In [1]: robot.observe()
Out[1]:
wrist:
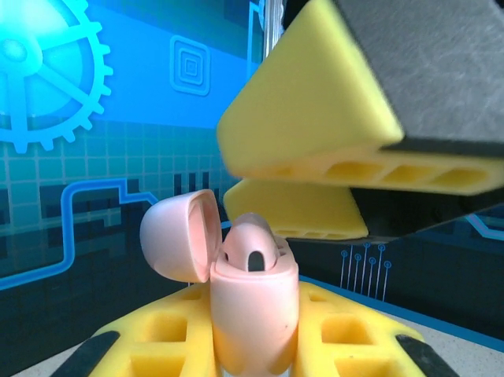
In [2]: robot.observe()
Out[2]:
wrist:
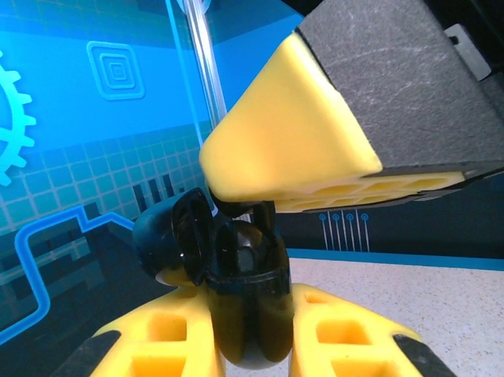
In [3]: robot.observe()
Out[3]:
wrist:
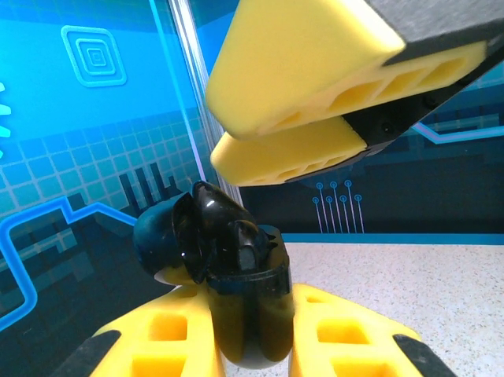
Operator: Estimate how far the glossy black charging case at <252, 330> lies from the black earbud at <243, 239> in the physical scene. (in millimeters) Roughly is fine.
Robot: 23 mm
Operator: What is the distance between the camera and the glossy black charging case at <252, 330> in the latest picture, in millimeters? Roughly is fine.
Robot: 76 mm
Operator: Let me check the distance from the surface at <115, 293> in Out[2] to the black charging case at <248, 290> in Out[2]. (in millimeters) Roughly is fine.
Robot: 626 mm
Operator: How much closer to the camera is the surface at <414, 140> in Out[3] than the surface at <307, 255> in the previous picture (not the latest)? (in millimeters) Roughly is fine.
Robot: 190 mm
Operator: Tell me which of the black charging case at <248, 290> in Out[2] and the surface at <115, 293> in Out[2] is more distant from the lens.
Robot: The surface at <115, 293> in Out[2]
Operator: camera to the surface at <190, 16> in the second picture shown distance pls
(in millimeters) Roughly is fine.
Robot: 804 mm
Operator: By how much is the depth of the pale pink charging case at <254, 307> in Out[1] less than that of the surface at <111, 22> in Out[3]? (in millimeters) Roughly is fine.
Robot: 586 mm
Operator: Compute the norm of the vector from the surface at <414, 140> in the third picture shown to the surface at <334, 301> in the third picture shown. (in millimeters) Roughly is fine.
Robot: 667 mm
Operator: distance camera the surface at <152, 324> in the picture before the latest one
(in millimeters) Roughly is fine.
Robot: 68 mm
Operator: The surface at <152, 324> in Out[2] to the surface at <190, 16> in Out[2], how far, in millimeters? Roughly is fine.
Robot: 894 mm
